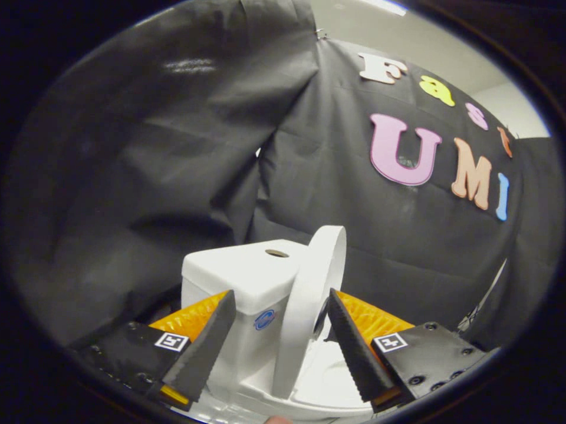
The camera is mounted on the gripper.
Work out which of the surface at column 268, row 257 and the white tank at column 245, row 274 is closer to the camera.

The white tank at column 245, row 274.

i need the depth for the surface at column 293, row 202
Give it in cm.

Approx. 65.7cm.

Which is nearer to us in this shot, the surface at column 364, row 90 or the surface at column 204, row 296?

The surface at column 204, row 296.

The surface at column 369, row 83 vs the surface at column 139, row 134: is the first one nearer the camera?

No.

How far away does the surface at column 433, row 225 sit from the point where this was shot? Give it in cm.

Approx. 60.3cm.

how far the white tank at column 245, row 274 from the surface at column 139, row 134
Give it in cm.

Approx. 32.0cm.

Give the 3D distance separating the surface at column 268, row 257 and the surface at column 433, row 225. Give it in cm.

Approx. 70.0cm.

